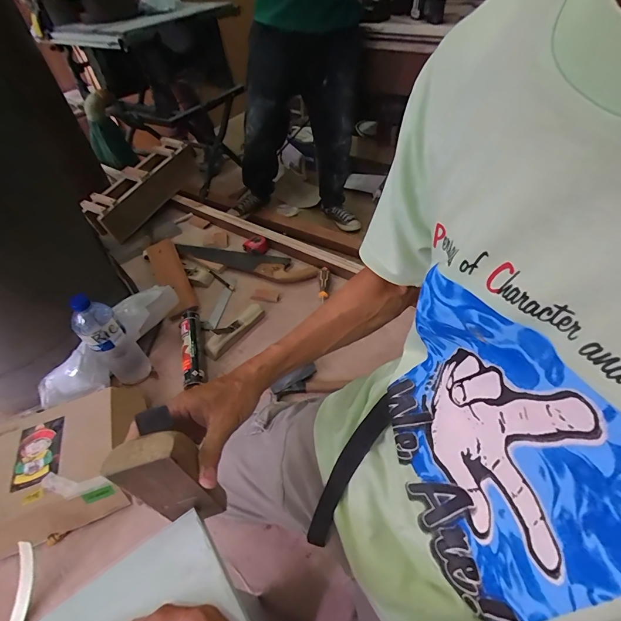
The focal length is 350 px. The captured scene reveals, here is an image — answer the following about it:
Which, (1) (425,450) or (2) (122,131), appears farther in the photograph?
(2) (122,131)

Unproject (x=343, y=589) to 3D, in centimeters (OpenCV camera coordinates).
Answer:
(5.4, 45.7, 56.8)

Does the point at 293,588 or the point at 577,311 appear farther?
the point at 293,588

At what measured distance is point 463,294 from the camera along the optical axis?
21.9cm

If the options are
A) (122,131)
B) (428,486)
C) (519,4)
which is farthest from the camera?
(122,131)

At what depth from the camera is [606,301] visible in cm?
13.9

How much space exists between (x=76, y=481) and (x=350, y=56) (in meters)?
1.556

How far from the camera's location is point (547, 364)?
179 mm

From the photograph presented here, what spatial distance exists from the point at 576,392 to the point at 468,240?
0.097 metres

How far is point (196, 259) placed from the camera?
1.127m

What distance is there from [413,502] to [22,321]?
2.678 ft

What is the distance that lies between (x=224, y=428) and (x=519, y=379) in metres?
0.264

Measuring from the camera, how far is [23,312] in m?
0.722

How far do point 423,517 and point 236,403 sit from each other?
204 mm

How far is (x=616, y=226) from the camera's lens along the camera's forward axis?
13.0cm

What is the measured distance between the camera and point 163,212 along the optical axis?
129.9 centimetres

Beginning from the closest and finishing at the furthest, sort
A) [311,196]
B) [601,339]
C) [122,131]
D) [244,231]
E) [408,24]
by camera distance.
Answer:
1. [601,339]
2. [244,231]
3. [408,24]
4. [122,131]
5. [311,196]

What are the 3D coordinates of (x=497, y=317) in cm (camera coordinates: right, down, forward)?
(10.7, 0.4, 19.9)

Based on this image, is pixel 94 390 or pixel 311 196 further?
pixel 311 196

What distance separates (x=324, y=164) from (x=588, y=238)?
66.27 inches

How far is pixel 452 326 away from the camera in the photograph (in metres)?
0.243

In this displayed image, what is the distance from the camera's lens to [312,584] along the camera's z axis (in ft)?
1.865

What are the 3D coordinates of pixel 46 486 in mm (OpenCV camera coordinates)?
(-468, 313, 614)
